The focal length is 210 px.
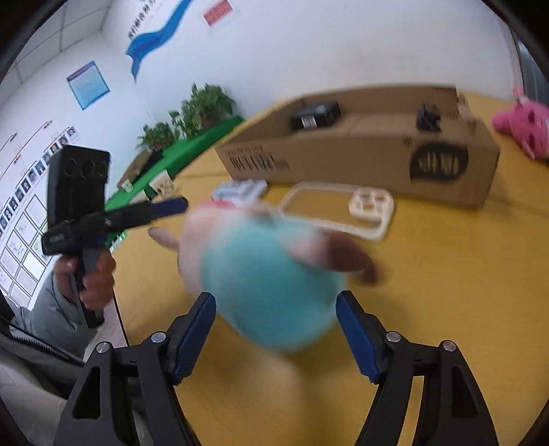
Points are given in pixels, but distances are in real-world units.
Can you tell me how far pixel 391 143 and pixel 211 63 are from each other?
4.738 feet

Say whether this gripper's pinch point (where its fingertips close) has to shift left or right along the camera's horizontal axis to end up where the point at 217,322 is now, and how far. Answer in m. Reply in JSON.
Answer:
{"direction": "left", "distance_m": 0.063}

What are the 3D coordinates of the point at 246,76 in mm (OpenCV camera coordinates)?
(-173, -976, 991)

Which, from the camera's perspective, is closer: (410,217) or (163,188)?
(410,217)

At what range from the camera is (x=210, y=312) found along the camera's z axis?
0.101m

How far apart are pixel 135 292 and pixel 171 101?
6.326 feet

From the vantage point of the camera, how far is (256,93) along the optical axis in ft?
3.503

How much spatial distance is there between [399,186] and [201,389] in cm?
30.5

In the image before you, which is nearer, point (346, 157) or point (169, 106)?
point (346, 157)

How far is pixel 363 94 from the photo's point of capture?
39.8cm

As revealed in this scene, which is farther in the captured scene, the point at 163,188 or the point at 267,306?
the point at 163,188

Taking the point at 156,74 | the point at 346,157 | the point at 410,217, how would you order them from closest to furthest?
the point at 410,217, the point at 346,157, the point at 156,74

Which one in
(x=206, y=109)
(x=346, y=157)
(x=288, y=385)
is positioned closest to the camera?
(x=288, y=385)

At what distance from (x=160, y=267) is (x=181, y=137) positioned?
1.872m

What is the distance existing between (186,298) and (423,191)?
12.58 inches

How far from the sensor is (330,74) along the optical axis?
2.486ft

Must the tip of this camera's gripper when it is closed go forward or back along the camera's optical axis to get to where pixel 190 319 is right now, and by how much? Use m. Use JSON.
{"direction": "back", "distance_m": 0.045}

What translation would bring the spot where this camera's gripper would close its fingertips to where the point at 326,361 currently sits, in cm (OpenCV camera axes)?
(3.9, 6.0, 1.2)

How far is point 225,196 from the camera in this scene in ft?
1.194

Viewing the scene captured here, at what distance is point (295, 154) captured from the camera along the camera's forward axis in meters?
0.267

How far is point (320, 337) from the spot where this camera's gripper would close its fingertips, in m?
0.065

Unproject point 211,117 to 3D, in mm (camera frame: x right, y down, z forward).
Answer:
(-423, -803, 1192)

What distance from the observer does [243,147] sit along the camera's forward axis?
0.312 metres

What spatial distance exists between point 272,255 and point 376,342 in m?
0.064

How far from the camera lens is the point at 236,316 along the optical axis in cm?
12.0

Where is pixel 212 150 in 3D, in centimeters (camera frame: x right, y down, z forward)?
(-24.1, -33.6, 73.7)

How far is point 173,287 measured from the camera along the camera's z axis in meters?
0.278
